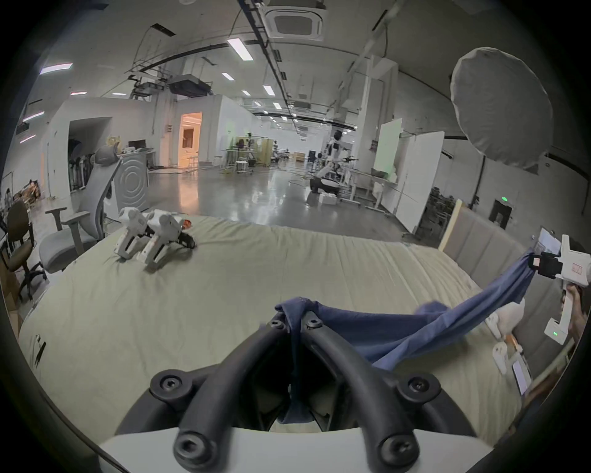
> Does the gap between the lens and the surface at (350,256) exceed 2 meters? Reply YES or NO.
NO
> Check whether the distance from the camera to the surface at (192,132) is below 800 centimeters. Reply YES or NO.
YES
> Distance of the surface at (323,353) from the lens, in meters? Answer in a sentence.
The surface at (323,353) lies at roughly 0.07 meters from the camera.
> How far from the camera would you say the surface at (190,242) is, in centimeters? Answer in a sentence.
The surface at (190,242) lies at roughly 60 centimeters from the camera.
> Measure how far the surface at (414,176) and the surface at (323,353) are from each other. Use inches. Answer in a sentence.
Taking depth into account, the surface at (414,176) and the surface at (323,353) are 134 inches apart.
